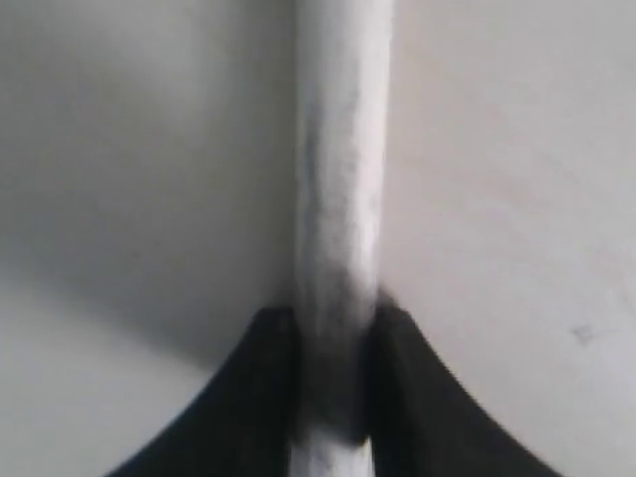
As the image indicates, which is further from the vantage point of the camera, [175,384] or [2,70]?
[175,384]

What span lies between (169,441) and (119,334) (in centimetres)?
5.0

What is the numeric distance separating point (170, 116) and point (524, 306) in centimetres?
7.0

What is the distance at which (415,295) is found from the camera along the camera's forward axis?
119 mm

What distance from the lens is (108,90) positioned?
10.4 centimetres

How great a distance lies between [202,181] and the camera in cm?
11.0

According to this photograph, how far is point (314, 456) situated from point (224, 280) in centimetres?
3.3

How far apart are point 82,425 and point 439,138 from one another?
0.086 meters

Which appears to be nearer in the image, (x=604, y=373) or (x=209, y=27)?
(x=209, y=27)

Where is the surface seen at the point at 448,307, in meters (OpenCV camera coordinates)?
(0.023, 0.012, 0.120)

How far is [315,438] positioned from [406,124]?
54 mm

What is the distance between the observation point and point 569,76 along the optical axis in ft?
0.337

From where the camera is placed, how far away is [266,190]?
0.111 meters

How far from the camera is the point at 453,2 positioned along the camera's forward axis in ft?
0.321

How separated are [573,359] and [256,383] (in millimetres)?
65

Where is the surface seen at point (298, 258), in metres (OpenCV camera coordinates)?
(-0.003, 0.003, 0.109)

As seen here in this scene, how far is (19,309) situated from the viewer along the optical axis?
0.397ft

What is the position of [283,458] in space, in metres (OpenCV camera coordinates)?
(-0.005, 0.032, 0.102)

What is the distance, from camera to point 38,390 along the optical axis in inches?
5.04

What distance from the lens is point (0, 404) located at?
13.0cm

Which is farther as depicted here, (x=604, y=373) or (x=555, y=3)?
(x=604, y=373)
